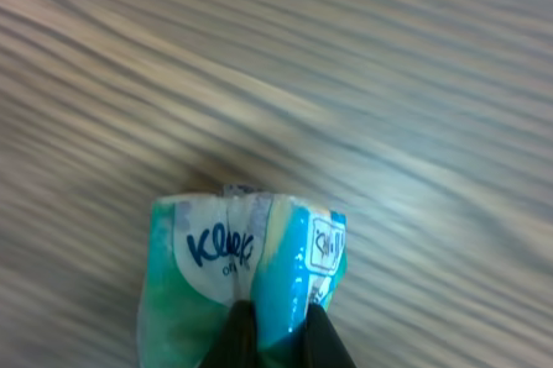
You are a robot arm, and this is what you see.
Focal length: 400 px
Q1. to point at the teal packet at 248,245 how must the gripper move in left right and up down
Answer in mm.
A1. 8 mm to the left and 22 mm up

